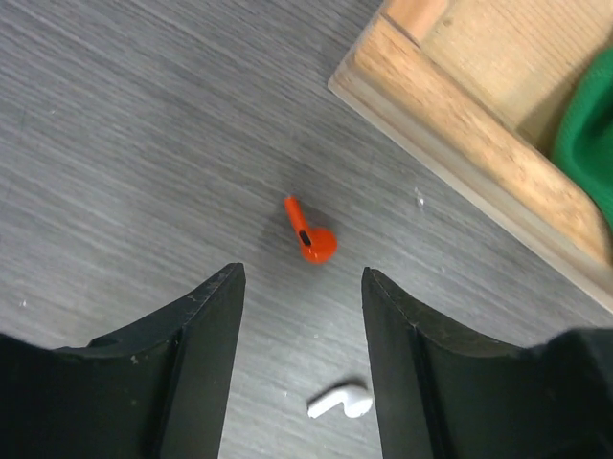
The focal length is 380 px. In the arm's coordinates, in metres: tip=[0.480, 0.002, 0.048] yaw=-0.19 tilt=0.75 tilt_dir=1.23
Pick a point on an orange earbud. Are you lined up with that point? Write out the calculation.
Orange earbud: at (318, 241)
Spot straight below the gripper: (293, 259)
Offset right in the picture: about 0.009 m
Offset up in the picture: about 0.010 m
Picture right, in the arm's axes = (cos(yaw), sin(yaw)) = (cos(-0.19), sin(-0.19)) = (0.982, -0.189)
Picture up, in the arm's axes = (-sin(yaw), cos(yaw)) = (0.189, 0.982)
Move = offset right * picture right + offset up * picture up = 0.009 * (0.982, -0.189) + 0.010 * (0.189, 0.982) = (0.011, 0.008) m
Goal = tip + move = (0.480, 0.002) + (0.011, 0.008) = (0.491, 0.010) m
Distance to move = sqrt(0.011^2 + 0.008^2) = 0.014 m
Lined up (within 0.02 m)? 0.014 < 0.02, so yes
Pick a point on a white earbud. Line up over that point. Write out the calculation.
White earbud: at (356, 401)
Spot straight below the gripper: (293, 259)
Offset right in the picture: about 0.031 m
Offset up in the picture: about -0.072 m
Picture right, in the arm's axes = (cos(yaw), sin(yaw)) = (cos(-0.19), sin(-0.19)) = (0.982, -0.189)
Picture up, in the arm's axes = (-sin(yaw), cos(yaw)) = (0.189, 0.982)
Move = offset right * picture right + offset up * picture up = 0.031 * (0.982, -0.189) + (-0.072) * (0.189, 0.982) = (0.017, -0.077) m
Goal = tip + move = (0.480, 0.002) + (0.017, -0.077) = (0.497, -0.075) m
Distance to move = sqrt(0.017^2 + (-0.077)^2) = 0.079 m
Lined up before the move (within 0.02 m)? 0.079 >= 0.02, so no
